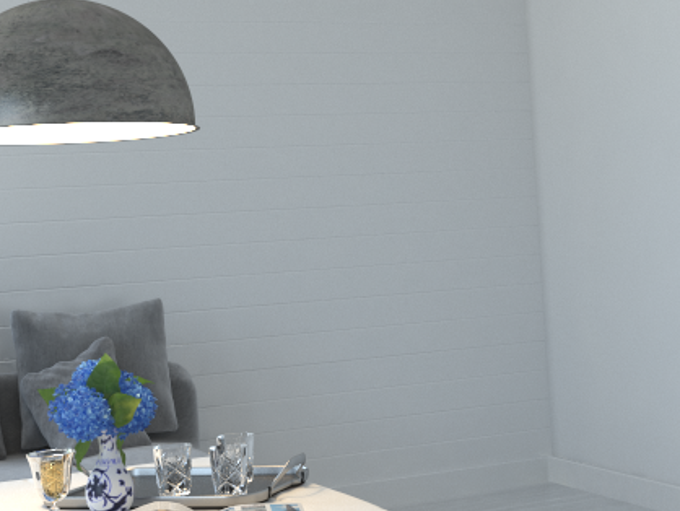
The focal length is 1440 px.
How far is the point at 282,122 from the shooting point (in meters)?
6.88

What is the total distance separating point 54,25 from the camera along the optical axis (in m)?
3.15

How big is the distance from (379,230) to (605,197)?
1.12 metres

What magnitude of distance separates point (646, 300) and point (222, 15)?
2.37 m

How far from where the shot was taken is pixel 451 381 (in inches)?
283

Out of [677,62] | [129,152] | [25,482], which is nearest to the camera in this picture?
[25,482]

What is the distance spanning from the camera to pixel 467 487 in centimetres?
718

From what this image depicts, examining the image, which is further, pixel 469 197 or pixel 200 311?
pixel 469 197

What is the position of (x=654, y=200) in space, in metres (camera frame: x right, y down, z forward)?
(1.40, -0.24, 6.33)

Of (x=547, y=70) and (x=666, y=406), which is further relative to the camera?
(x=547, y=70)

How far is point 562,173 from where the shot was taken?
23.3ft

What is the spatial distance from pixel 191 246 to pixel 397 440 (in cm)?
139

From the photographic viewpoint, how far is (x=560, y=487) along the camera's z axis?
23.5 feet

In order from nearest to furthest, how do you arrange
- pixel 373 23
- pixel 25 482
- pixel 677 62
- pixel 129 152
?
pixel 25 482
pixel 677 62
pixel 129 152
pixel 373 23

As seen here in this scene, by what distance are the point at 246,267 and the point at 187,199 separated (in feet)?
1.38

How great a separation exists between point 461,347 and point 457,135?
1.06 m

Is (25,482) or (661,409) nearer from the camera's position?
(25,482)

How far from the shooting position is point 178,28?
6702 mm

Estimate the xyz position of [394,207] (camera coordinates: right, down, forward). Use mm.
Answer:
(269, -236, 7081)

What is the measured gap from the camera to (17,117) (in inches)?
121

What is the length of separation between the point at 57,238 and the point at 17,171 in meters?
0.34

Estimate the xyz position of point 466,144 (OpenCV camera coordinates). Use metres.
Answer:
(0.63, -0.56, 7.22)

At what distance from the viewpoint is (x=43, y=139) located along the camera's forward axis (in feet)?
11.9
